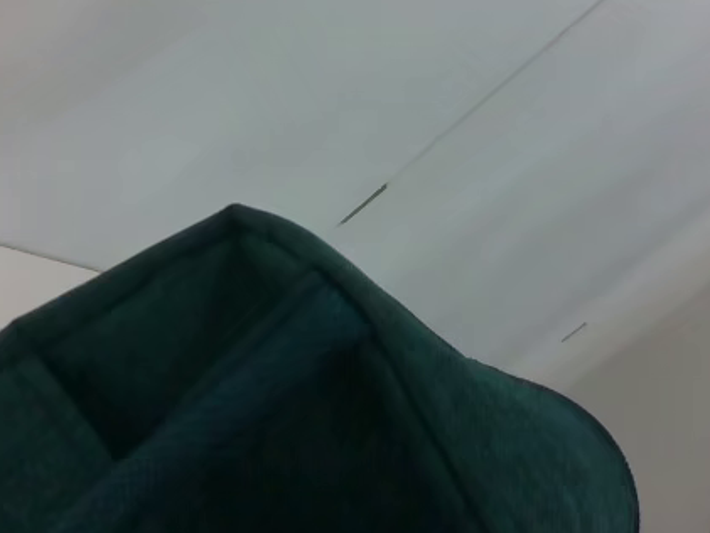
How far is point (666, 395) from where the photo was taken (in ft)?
5.379

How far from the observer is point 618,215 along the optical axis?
108.0 centimetres

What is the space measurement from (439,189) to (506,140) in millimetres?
62

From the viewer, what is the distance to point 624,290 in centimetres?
137.9

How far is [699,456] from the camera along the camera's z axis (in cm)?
162.7

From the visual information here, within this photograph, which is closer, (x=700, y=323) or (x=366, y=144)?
(x=366, y=144)

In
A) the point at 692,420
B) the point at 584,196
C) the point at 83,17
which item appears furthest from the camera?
the point at 692,420

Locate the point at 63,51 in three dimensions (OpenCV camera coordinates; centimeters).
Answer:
(-12.7, -9.4, 44.0)

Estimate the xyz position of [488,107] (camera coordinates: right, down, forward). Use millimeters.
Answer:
(91, -110, 705)

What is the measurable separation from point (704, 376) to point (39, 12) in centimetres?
141.2

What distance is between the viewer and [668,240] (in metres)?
1.291

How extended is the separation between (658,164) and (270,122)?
22.08 inches

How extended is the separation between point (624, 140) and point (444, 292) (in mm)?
216

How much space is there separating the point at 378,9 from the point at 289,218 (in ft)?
0.617

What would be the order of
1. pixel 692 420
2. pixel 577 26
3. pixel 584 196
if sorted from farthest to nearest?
pixel 692 420
pixel 584 196
pixel 577 26

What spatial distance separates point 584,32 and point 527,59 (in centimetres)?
4.7

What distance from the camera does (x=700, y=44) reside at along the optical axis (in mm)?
827

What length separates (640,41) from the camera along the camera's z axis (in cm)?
75.6

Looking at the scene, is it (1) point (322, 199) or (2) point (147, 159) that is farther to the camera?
(1) point (322, 199)

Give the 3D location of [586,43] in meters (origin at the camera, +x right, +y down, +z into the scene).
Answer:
(0.159, -0.154, 0.710)

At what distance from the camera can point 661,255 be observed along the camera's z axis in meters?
1.334

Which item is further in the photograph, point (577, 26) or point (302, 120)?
point (577, 26)

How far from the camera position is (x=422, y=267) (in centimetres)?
89.6
